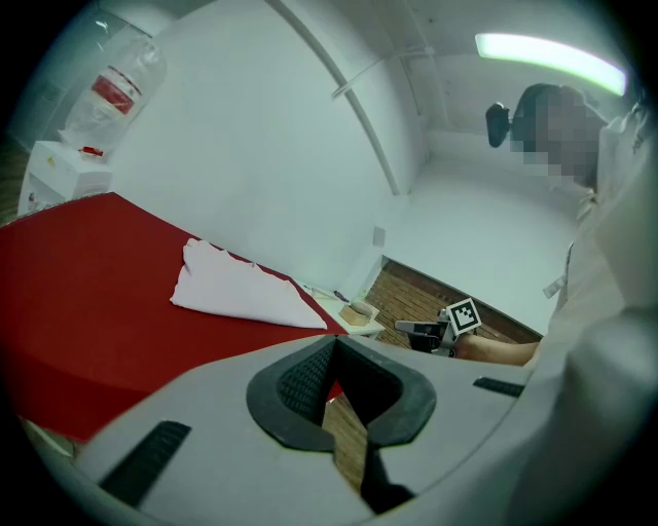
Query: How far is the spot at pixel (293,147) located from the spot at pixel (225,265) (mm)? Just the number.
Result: 761
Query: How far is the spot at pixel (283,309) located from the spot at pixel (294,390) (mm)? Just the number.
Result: 522
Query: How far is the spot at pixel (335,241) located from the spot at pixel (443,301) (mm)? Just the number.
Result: 1222
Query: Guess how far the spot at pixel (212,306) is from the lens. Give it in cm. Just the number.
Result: 31.7
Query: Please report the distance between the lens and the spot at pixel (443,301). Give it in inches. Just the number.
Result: 52.6
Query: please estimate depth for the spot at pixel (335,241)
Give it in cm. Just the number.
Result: 136.5
